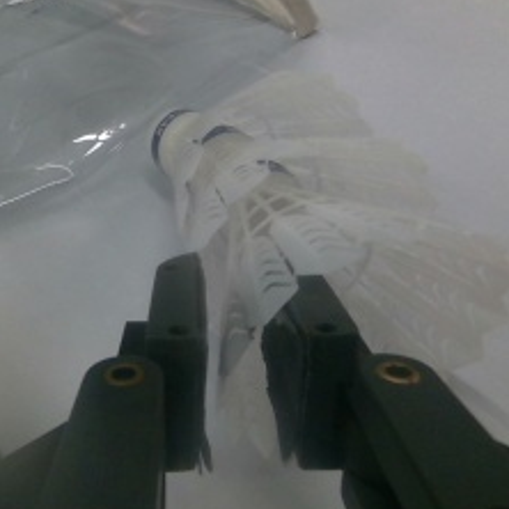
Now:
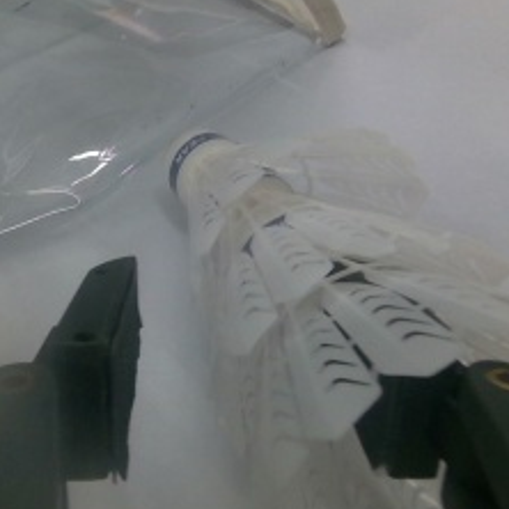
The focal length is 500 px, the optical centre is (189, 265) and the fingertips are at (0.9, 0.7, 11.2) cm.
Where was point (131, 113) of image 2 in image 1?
[123, 100]
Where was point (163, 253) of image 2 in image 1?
[150, 221]
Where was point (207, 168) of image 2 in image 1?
[190, 143]
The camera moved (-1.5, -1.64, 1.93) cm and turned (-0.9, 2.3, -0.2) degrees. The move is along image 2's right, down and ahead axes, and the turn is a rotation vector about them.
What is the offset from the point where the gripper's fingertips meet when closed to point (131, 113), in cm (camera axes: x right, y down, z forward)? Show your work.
In image 1: (123, 100)
Lens distortion: small
Corrected for the turn = (123, 100) rotated by (0.9, -2.3, 0.2) degrees = (103, 90)
Parallax in x = 103 - 131 = -28 px
Pixels from centre = 103 - 189 = -86 px
Depth = (focal length * move right - pixels from centre * move ahead) / parallax = (500 * (-1.5) - (-86) * 1.93) / (-28) = (-750 - (-165.98)) / (-28) = -584.02 / (-28) = 20.9 cm
Right of the camera = (x - centre x) * depth / focal length = (131 - 189) * 20.9 / 500 = -2.4 cm
Down from the camera = (y - centre y) * depth / focal length = (113 - 265) * 20.9 / 500 = -6.4 cm
From the fingertips = (right, down, depth) - fingertips = (-2.4, -6.4, 20.9) - (0.9, 0.7, 11.2) = (-3.3, -7.1, 9.7) cm
Between the fingers? no
